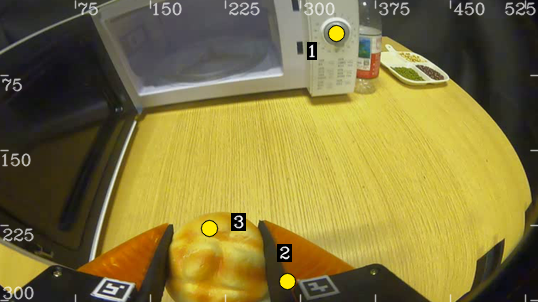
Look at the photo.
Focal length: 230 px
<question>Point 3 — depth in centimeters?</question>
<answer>12.5 centimeters</answer>
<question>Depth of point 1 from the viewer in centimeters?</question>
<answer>26.5 centimeters</answer>
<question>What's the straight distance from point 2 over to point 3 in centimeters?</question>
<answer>6.1 centimeters</answer>
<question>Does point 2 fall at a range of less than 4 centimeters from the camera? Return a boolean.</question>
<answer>false</answer>
